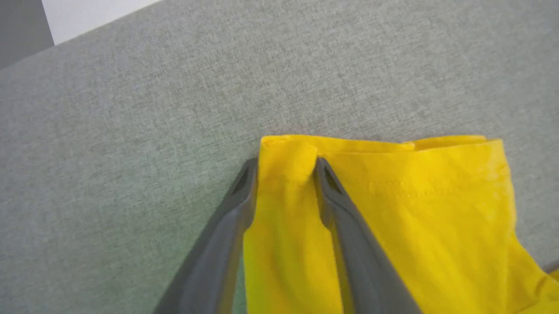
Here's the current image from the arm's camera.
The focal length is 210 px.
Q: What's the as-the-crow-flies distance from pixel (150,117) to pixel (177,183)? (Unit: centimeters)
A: About 3.4 cm
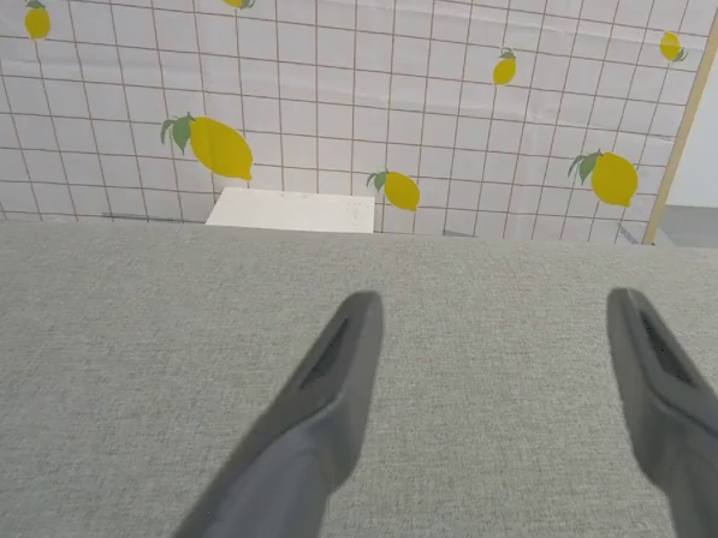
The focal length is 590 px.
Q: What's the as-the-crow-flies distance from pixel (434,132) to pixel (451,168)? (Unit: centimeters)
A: About 6.3 cm
